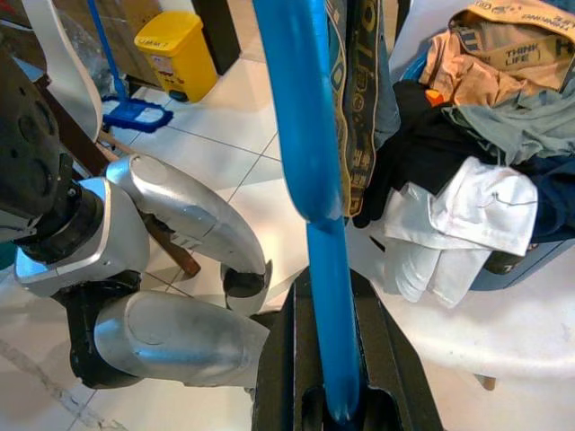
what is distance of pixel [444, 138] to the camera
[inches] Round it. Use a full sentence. The distance between the lens and pixel [444, 138] is 15 in.
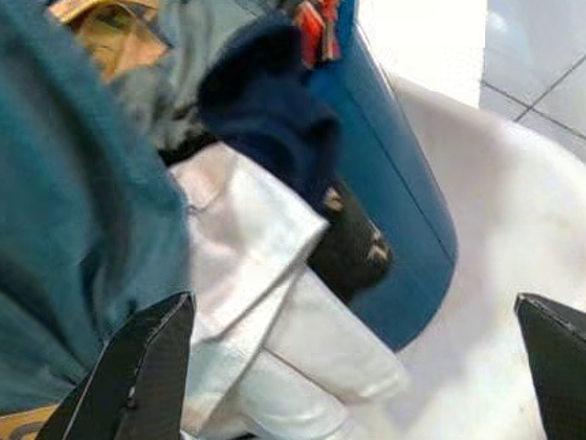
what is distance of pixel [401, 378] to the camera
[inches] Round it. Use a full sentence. The distance between the lens and pixel [401, 378] is 12 in.
